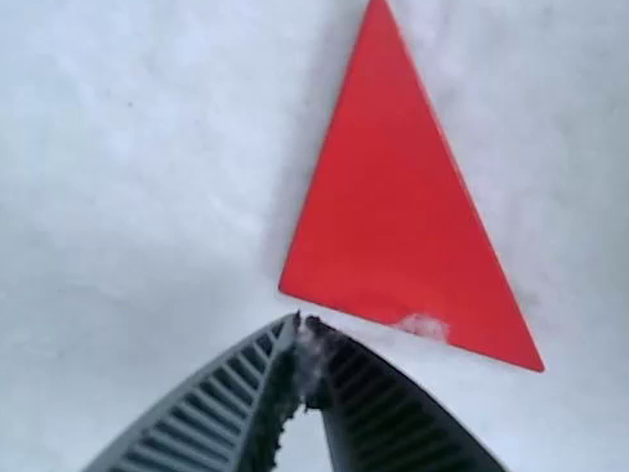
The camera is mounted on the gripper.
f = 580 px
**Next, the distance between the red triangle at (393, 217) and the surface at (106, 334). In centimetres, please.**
8.0 cm

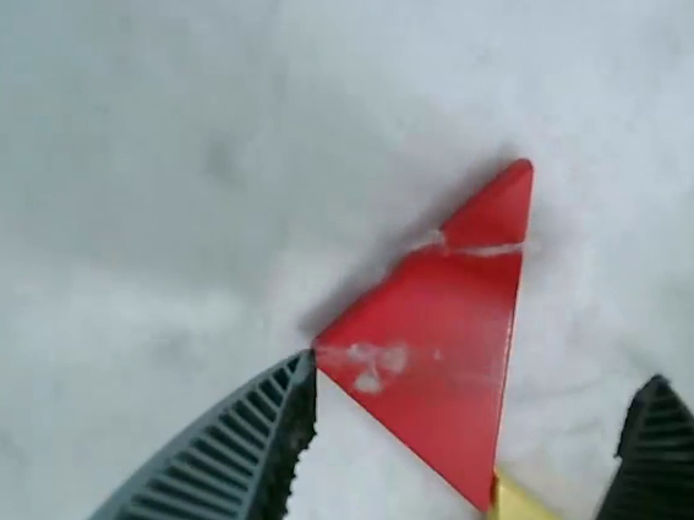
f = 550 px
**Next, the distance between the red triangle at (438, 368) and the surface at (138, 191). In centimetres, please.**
8.6 cm

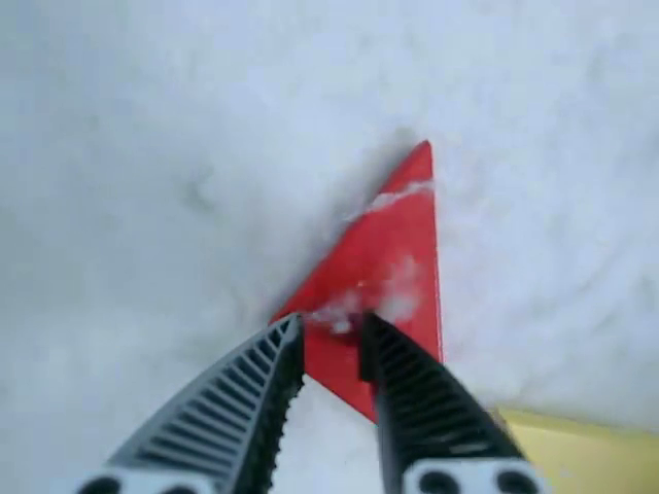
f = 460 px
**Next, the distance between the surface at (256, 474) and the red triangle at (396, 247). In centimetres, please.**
6.4 cm

